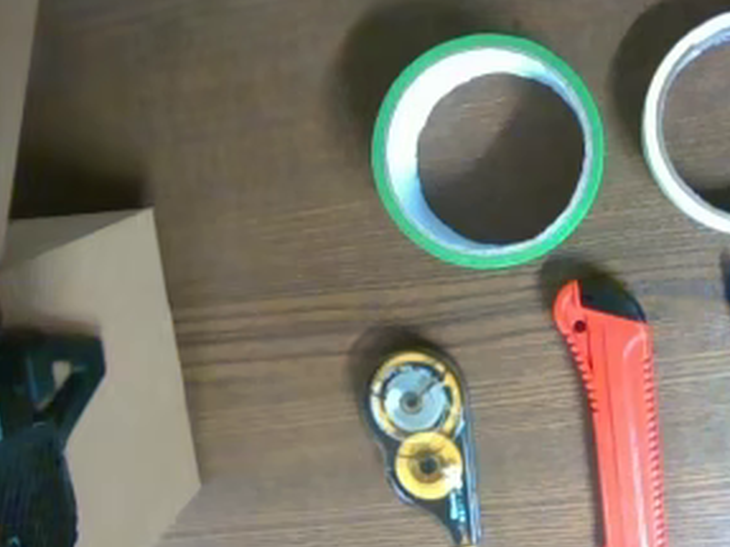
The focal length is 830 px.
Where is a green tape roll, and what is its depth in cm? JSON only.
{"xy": [487, 54], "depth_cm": 32.3}
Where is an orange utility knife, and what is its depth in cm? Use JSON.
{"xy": [599, 316], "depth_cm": 33.9}
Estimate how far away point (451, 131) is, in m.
0.369
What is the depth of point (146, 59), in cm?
39.6
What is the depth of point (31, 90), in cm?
40.6
